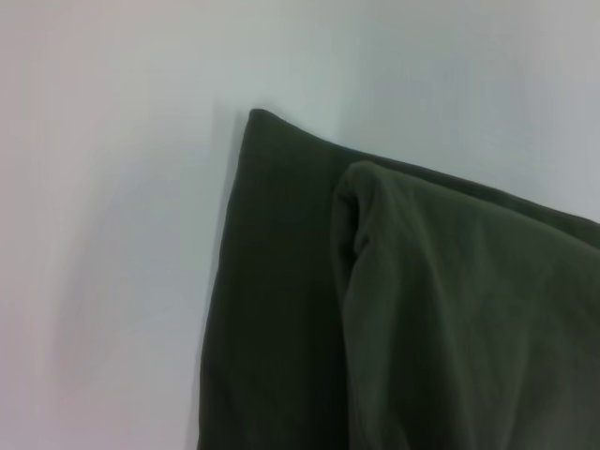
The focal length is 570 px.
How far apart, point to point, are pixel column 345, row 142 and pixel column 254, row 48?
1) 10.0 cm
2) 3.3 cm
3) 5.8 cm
3) 5.8 cm
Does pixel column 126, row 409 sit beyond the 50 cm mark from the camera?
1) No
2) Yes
1) No
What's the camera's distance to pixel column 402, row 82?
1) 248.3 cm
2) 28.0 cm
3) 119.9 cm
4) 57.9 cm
2) 28.0 cm
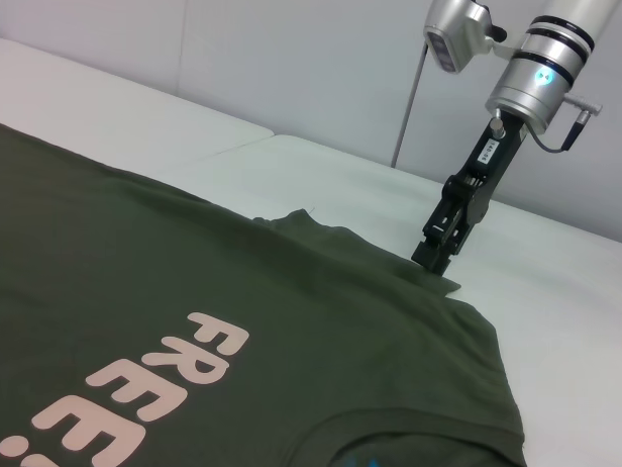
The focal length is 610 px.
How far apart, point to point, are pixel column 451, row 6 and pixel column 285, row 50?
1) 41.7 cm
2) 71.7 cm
1) 41.7 cm
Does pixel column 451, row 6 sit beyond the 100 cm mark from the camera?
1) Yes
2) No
2) No
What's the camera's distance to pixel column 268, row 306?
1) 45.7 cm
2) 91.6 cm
1) 45.7 cm
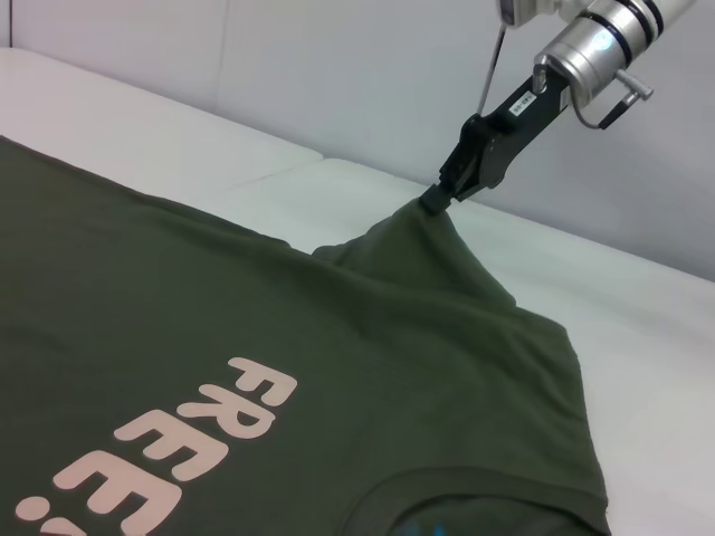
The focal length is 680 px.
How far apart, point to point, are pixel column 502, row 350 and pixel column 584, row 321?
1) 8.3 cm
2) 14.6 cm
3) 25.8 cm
2) 14.6 cm
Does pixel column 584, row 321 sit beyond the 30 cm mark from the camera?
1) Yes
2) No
1) Yes
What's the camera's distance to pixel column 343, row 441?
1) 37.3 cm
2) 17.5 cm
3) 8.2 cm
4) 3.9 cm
1) 37.3 cm
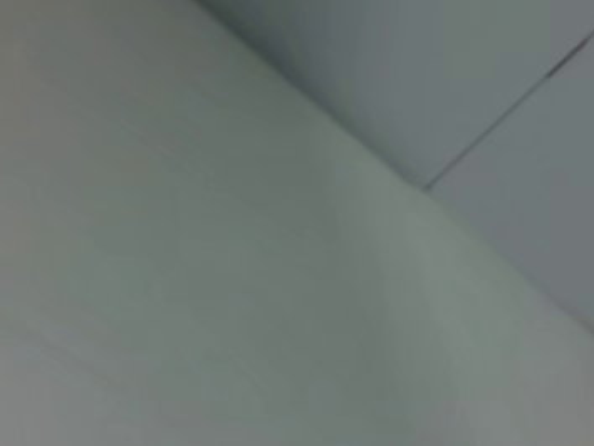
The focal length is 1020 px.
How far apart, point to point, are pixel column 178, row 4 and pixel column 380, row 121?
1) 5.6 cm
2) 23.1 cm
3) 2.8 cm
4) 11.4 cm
2) 23.1 cm
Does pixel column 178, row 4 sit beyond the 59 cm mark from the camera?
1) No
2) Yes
2) Yes
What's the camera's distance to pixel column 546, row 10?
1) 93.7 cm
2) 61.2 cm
1) 93.7 cm
